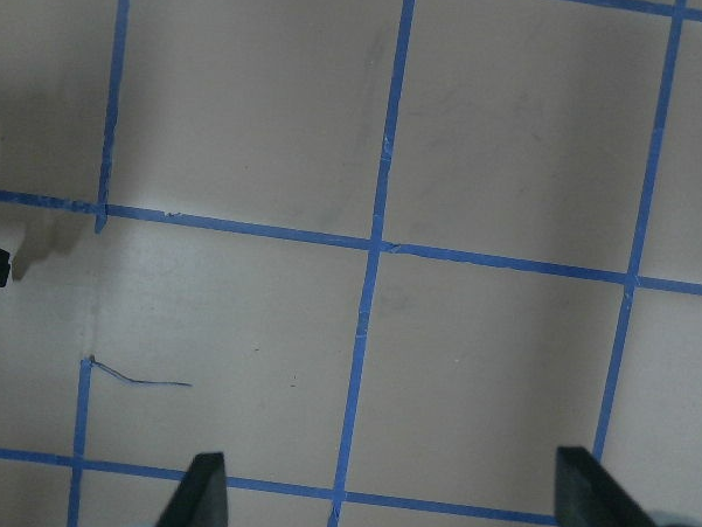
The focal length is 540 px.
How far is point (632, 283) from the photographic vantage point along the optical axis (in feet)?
1.65

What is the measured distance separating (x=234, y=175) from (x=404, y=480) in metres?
0.33

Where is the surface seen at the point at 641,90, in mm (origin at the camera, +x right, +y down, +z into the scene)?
(260, -155, 487)

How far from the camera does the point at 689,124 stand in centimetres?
49.1

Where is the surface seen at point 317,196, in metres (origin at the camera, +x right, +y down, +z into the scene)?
(-0.031, -0.060, 0.489)

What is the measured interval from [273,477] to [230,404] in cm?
8.1

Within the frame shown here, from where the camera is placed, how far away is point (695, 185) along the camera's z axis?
1.627 feet

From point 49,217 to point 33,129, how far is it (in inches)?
3.12

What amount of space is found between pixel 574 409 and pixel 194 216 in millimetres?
396

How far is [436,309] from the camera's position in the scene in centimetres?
50.2

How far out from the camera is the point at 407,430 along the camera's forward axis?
20.17 inches

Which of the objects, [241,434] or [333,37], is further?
[241,434]

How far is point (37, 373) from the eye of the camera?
1.640 ft

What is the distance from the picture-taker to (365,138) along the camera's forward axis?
48.5cm

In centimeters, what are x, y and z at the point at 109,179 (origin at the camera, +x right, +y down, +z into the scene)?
(-21.6, -7.5, 48.4)

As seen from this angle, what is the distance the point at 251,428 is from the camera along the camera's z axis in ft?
1.67

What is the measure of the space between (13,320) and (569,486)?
20.14 inches

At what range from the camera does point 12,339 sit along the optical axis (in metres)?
0.50

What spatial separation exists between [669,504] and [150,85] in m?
0.62
